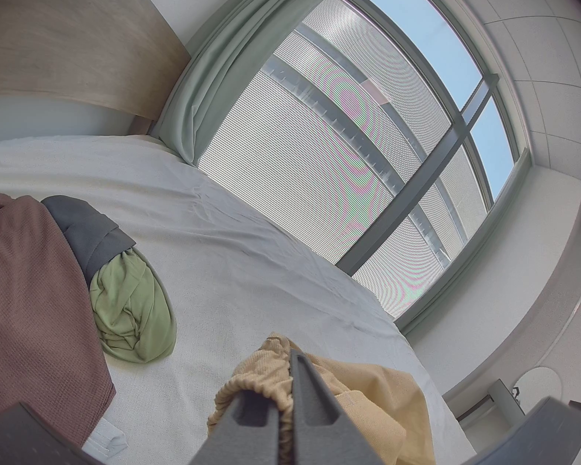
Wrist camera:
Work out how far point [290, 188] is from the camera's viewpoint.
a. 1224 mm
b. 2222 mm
a.
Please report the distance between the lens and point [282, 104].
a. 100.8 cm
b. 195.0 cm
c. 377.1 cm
a.
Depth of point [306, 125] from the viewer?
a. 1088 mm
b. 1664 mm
a.
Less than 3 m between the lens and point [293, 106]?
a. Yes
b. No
a.
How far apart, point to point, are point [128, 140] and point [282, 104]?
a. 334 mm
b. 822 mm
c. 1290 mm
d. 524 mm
b.
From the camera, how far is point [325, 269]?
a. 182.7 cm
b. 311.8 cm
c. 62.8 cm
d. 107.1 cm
d.
